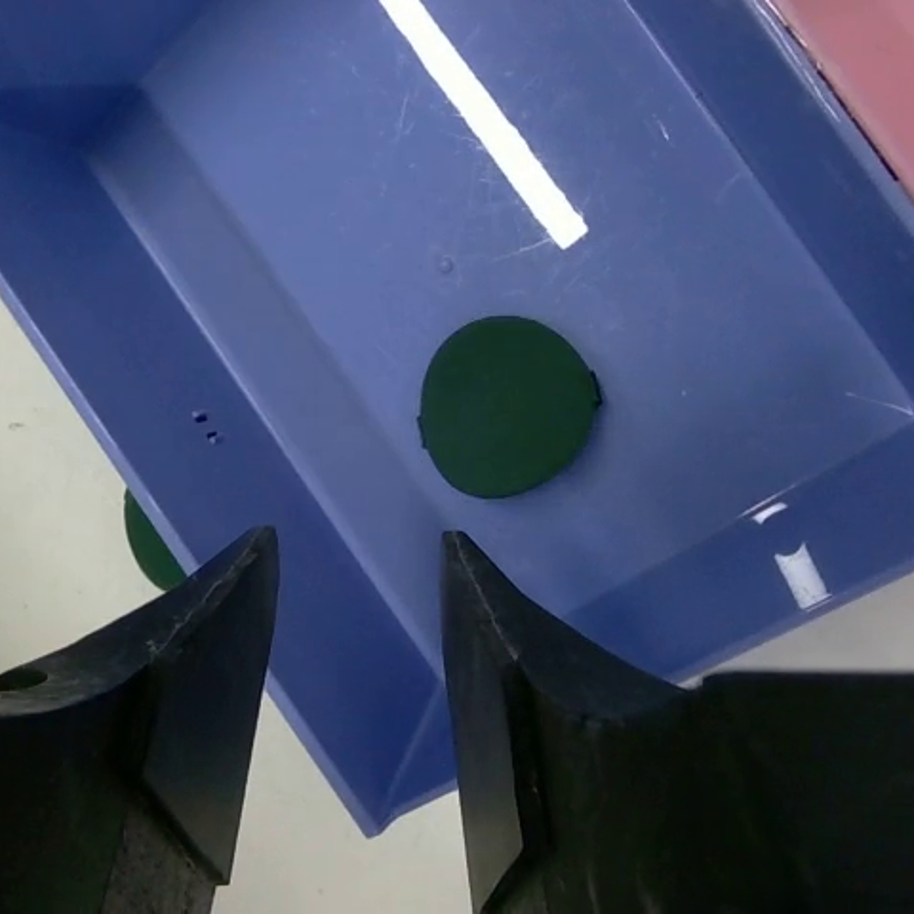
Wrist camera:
Vertical direction in the photo, the dark green round disc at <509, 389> to the blue tray at <238, 208>: up.
With the blue tray at <238, 208> as the reference, the dark green round disc lies to the right in the picture.
